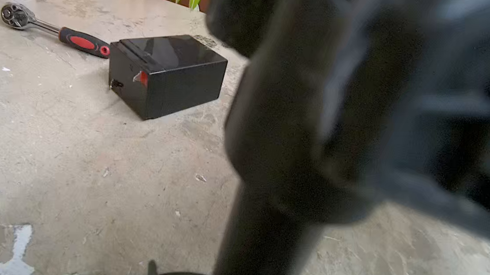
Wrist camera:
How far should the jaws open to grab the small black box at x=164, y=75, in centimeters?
approx. 7.9 cm
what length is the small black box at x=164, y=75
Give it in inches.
approx. 4.6 in
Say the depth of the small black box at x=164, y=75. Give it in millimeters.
approx. 260 mm
